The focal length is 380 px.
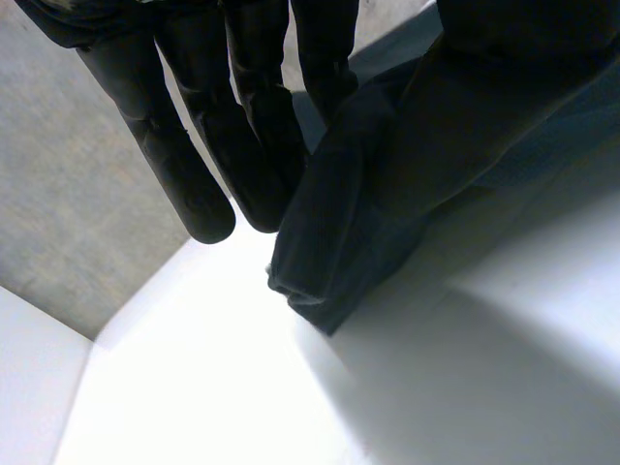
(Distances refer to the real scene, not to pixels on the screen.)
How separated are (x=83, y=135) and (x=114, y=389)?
39.6cm

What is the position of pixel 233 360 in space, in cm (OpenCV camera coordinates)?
(-6.0, 9.8, 29.7)

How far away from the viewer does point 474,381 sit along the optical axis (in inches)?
6.44

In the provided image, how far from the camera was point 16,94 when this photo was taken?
0.549 meters

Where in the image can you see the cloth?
[325,228]

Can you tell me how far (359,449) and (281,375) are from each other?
0.278 feet

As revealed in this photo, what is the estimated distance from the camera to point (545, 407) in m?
0.140

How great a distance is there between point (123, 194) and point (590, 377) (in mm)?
657

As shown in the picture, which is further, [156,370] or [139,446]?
[156,370]

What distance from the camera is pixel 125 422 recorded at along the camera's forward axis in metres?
0.347

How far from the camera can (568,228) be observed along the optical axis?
0.185 m

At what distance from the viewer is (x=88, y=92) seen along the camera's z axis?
57.8 cm

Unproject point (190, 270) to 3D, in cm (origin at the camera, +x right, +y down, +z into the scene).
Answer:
(-17.3, 5.0, 54.4)

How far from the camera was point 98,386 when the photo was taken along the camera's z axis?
47.0 cm

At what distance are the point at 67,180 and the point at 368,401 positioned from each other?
1.992 feet

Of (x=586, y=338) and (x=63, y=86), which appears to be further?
(x=63, y=86)

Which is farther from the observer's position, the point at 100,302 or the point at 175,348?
the point at 100,302

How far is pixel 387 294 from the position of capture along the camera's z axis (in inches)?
9.25
